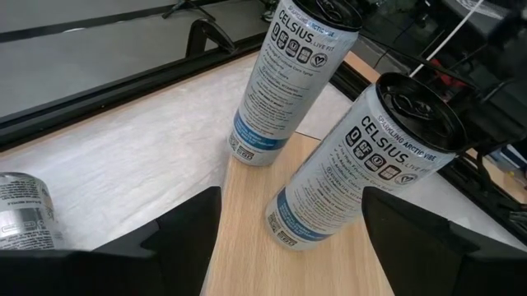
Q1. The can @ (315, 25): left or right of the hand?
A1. right

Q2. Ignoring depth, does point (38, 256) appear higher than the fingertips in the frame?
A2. no

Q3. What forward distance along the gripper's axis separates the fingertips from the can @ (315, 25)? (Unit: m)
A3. 0.075 metres

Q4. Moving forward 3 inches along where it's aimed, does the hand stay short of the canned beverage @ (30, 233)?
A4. no

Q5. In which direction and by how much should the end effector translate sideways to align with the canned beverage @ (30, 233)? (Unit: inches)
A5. left: 6.3 inches

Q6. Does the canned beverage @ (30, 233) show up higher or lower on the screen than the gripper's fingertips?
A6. lower

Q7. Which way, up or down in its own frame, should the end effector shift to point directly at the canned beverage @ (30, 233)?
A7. down

